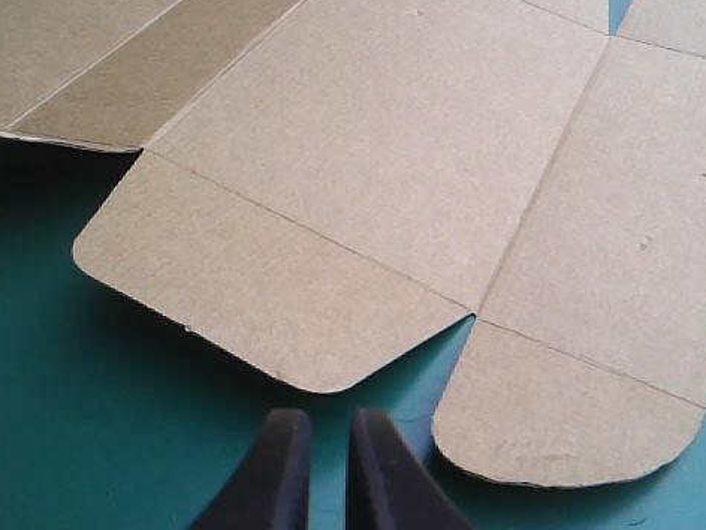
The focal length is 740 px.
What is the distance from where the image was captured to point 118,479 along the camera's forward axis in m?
0.27

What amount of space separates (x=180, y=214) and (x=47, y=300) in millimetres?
69

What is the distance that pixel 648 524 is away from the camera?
27.2 cm

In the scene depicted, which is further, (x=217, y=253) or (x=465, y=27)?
(x=465, y=27)

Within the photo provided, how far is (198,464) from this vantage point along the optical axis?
0.28 meters

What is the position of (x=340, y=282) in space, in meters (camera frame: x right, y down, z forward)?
(-0.006, 0.007, 0.317)

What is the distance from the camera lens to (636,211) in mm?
386

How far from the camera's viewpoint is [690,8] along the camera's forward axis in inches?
20.77

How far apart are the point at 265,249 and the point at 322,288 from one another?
32mm

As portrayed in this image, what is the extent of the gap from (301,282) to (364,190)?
2.69 inches

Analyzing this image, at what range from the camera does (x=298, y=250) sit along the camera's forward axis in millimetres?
326

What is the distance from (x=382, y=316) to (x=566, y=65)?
23.9cm

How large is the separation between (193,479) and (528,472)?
124 mm

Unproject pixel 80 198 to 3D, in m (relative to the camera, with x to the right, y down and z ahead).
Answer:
(-0.137, -0.033, 0.366)

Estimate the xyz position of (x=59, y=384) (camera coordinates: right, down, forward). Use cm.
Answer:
(-11.8, 4.8, 29.4)

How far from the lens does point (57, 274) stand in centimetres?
33.2

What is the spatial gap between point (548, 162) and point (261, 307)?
0.19m

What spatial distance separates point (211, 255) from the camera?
12.44 inches

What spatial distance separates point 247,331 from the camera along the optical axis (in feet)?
0.96

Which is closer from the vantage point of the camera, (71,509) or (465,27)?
(71,509)
